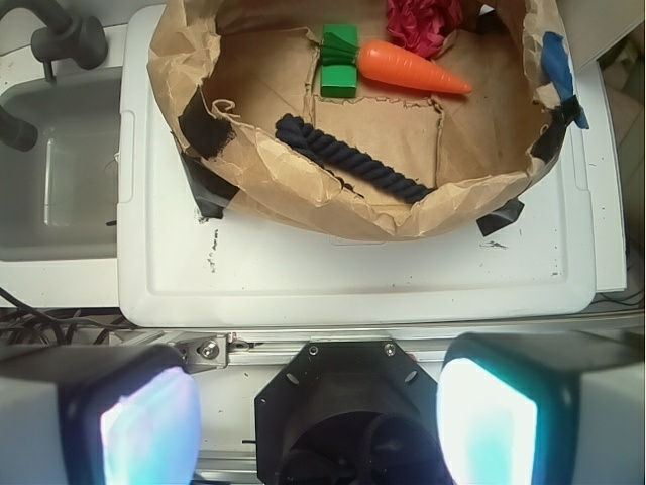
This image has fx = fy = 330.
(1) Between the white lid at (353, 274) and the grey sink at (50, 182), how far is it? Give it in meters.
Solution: 0.351 m.
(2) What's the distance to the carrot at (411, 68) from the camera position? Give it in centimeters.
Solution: 25.2 cm.
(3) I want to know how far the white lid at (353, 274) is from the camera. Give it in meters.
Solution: 0.273 m.
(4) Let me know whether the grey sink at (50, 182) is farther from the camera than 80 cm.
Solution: No.
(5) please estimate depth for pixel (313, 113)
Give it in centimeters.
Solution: 27.3 cm.
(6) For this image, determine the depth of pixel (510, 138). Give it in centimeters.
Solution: 25.4 cm.
